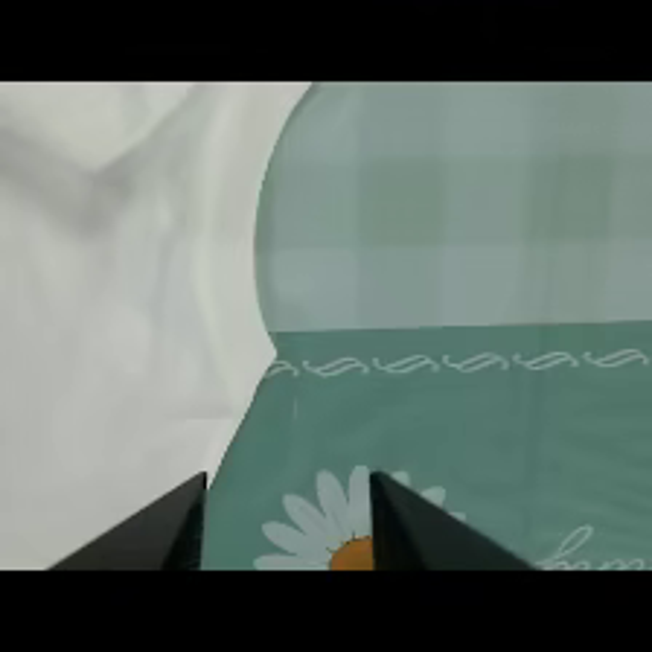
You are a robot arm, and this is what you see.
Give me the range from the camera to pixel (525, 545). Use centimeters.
Approximately 37.2 centimetres.

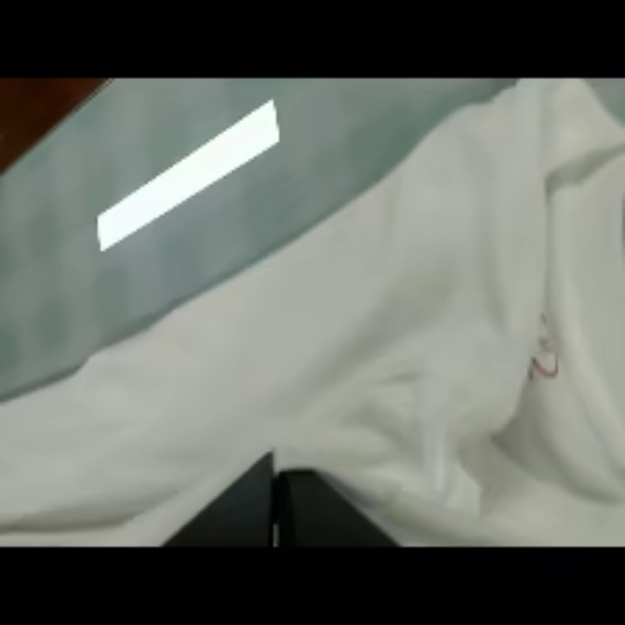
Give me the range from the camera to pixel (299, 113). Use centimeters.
Approximately 36.3 centimetres.

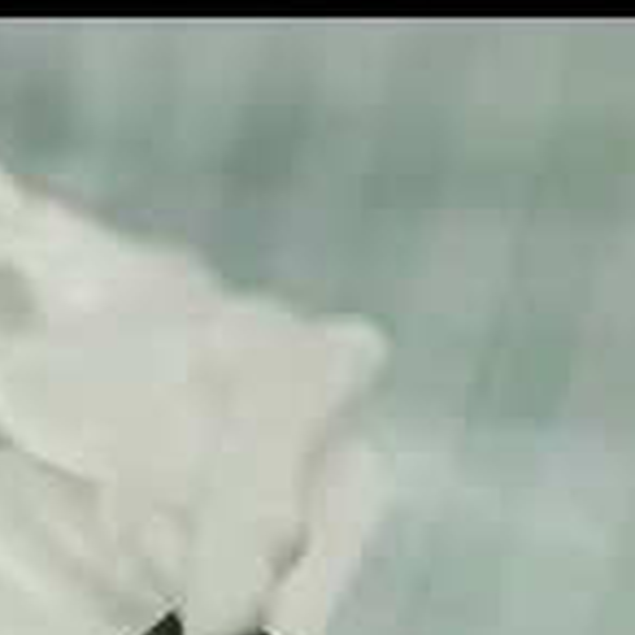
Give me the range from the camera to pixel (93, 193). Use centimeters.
Approximately 54.9 centimetres.

